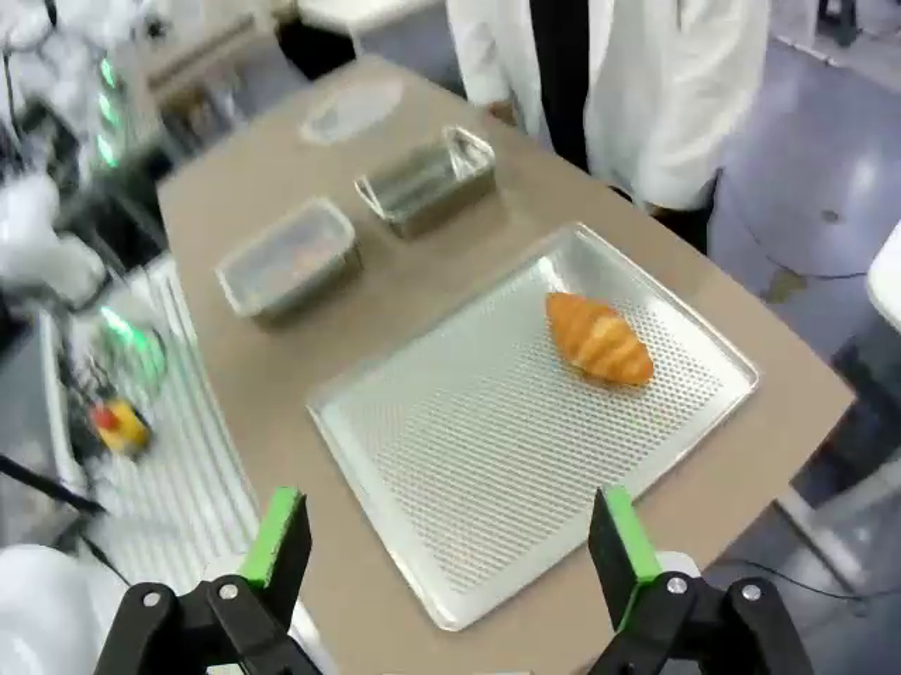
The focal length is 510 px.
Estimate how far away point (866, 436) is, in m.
1.081
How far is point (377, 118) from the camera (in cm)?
89.2
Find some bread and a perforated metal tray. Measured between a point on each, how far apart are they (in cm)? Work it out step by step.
Bread: pixel (601, 338), depth ≈ 49.4 cm
Perforated metal tray: pixel (465, 464), depth ≈ 50.6 cm
Gap in the image plane ≈ 18.6 cm
Depth gap = 50.6 - 49.4 = 1.2 cm
Distance = √(gap in the image plane² + depth gap²) = √(18.6² + 1.2²) = 18.6 cm
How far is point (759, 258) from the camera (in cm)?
153.0
